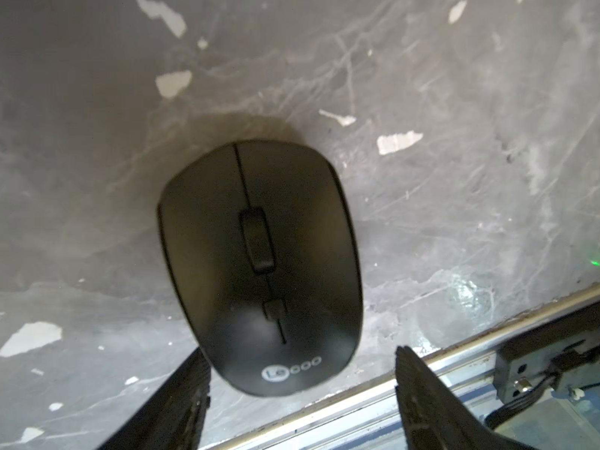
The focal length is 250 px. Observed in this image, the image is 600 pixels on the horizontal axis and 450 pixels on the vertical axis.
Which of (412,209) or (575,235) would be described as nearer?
(412,209)

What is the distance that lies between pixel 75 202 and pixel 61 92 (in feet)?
0.097

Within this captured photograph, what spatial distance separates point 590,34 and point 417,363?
114 millimetres

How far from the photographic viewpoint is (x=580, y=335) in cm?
15.9

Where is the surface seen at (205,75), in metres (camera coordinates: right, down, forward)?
(-0.025, -0.038, 0.066)

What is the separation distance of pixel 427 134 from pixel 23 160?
122mm

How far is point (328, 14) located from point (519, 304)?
0.181 m

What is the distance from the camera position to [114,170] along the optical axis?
0.074m

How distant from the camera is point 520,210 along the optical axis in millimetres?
114

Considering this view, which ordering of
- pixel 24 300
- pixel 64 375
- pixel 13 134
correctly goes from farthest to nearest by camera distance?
pixel 64 375
pixel 24 300
pixel 13 134

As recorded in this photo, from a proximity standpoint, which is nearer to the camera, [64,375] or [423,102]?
[423,102]

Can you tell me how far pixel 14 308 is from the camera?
3.59 inches

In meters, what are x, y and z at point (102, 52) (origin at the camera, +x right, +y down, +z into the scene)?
(-0.048, -0.039, 0.060)

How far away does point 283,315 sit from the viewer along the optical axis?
0.261ft

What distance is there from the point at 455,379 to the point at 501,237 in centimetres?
11.4

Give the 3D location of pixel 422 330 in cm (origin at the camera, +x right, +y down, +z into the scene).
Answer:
(7.1, 5.7, 14.7)

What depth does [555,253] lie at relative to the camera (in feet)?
0.442

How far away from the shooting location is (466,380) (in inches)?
7.25

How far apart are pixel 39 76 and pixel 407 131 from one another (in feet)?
0.338

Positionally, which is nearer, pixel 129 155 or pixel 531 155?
pixel 129 155

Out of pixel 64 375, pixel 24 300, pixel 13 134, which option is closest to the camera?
pixel 13 134

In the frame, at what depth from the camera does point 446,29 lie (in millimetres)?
71

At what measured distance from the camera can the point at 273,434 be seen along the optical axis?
0.567ft
